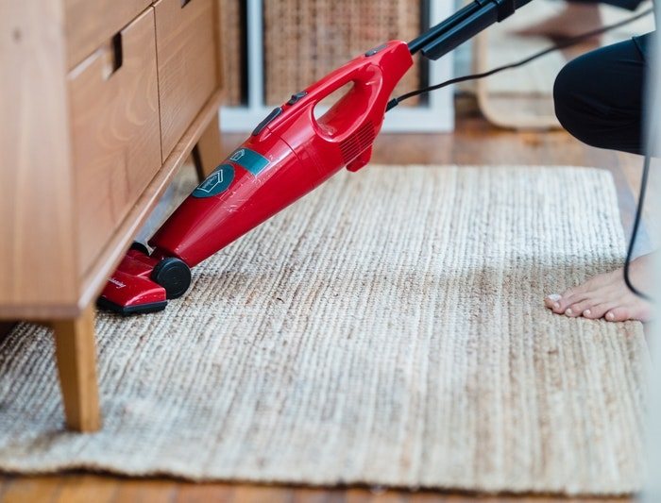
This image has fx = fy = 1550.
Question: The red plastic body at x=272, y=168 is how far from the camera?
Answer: ~7.6ft

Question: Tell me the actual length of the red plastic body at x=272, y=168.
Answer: ~1.9ft

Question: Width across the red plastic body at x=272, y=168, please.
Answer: ~0.4ft

